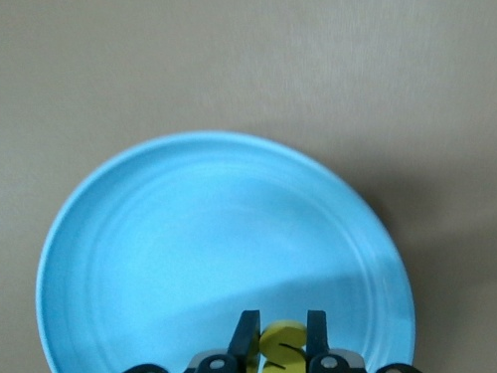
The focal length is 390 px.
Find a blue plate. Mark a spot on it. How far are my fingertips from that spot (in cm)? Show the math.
Where the fingertips would meet: pixel (282, 333), depth ≈ 16.4 cm
Blue plate: pixel (196, 228), depth ≈ 20.9 cm
Ahead = object depth − fingertip depth = 20.9 − 16.4 = 4.5 cm
Right of the fingertips ≈ -4.9 cm
Down from the fingertips ≈ -4.0 cm
Distance = √(ahead² + right² + down²) = √(4.5² + (-4.9)² + (-4.0)²) = 7.8 cm
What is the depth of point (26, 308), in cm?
23.4
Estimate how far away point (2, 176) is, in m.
0.223
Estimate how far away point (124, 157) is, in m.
0.191
